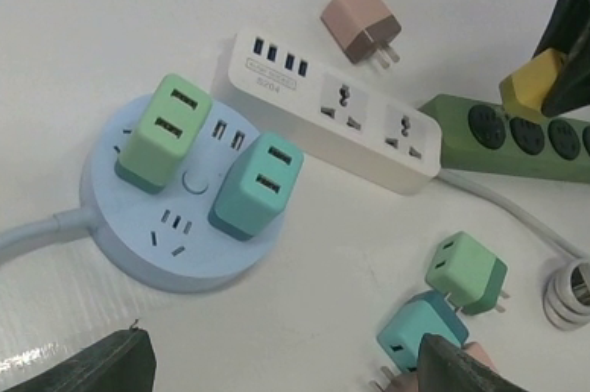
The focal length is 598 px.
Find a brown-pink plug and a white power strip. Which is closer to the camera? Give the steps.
Brown-pink plug: pixel (361, 20), depth ≈ 41.4 cm
White power strip: pixel (335, 111), depth ≈ 37.4 cm
Comparison: 37.4 < 41.4
Answer: white power strip
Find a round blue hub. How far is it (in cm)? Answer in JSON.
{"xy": [177, 231], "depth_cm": 30.3}
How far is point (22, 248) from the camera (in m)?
0.291
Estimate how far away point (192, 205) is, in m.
0.310
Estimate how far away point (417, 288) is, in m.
0.407
